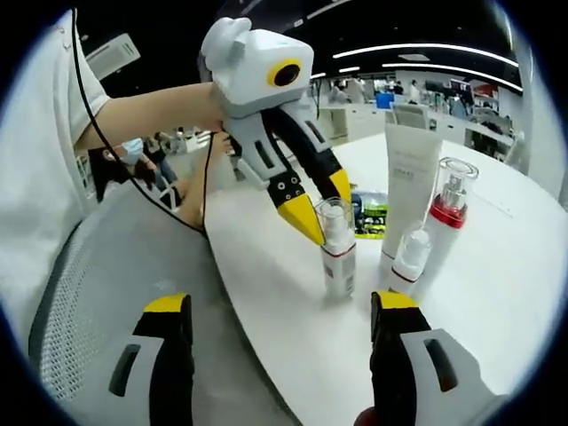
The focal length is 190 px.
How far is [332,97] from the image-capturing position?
352.0 cm

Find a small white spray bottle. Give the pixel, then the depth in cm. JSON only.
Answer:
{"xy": [407, 257], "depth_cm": 12.4}

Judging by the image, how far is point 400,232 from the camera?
0.591ft

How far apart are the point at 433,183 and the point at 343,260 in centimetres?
11.5

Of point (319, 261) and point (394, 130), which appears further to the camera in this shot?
point (319, 261)

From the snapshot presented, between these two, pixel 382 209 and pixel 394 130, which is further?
pixel 382 209

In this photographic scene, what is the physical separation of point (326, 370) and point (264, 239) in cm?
24.8

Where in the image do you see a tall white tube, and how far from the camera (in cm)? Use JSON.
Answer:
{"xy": [409, 182], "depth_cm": 15.1}

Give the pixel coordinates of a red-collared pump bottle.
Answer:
(448, 211)

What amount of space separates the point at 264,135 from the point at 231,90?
0.049m

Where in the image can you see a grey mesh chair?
(98, 266)

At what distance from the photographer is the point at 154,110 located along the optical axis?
16.3 cm

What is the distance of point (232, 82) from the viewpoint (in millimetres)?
109

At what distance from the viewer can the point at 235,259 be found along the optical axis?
316mm

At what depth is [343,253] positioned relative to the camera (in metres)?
0.158

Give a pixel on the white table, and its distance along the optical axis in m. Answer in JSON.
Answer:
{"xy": [284, 294], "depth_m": 0.239}

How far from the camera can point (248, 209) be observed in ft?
1.492

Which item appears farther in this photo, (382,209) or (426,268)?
(382,209)

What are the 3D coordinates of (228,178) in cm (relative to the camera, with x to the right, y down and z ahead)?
(-18.8, -12.8, 65.3)

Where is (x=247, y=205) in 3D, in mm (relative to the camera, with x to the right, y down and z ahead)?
(-85, -22, 473)

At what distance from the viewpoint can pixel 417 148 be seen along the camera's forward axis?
13.1 centimetres

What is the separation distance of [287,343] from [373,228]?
231 mm
